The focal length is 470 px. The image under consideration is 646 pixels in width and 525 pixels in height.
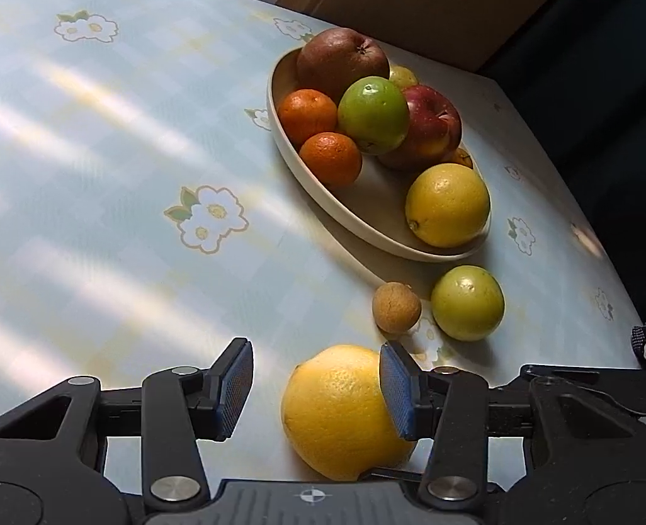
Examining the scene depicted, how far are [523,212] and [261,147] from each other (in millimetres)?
289

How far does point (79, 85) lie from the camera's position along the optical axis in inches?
9.17

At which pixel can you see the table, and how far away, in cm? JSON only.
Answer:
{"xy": [8, 140], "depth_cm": 19.2}

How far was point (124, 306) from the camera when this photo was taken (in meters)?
0.191

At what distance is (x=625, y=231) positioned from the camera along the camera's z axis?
57.1 centimetres

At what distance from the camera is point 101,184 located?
212 millimetres

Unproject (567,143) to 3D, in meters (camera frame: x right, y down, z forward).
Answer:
(0.362, -0.172, 0.617)

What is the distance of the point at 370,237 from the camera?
0.867 ft

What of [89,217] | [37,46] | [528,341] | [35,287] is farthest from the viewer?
[528,341]

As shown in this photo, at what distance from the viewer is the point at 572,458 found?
62mm

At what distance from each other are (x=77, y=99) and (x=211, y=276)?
12.9 cm

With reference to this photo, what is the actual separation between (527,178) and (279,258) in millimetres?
370

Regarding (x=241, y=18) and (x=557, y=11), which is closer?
(x=241, y=18)

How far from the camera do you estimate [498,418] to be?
9.3 centimetres

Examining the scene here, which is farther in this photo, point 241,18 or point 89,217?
point 241,18

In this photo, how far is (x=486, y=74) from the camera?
65.9 cm

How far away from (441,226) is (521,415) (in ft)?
0.646

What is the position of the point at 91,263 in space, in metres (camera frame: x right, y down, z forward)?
(-0.102, 0.001, 0.191)
